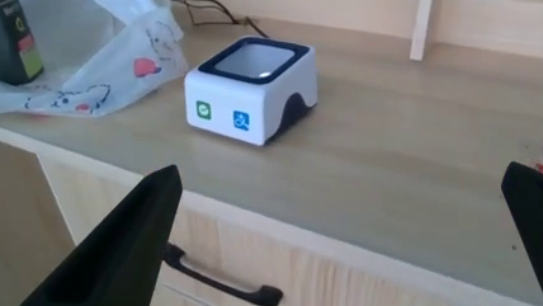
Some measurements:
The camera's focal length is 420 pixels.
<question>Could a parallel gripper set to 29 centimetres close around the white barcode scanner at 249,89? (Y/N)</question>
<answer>Y</answer>
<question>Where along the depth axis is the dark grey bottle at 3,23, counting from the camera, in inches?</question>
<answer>18.1 inches</answer>
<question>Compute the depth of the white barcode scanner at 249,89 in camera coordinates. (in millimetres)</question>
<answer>371 millimetres</answer>
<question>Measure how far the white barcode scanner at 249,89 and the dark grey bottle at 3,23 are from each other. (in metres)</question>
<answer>0.321 metres</answer>
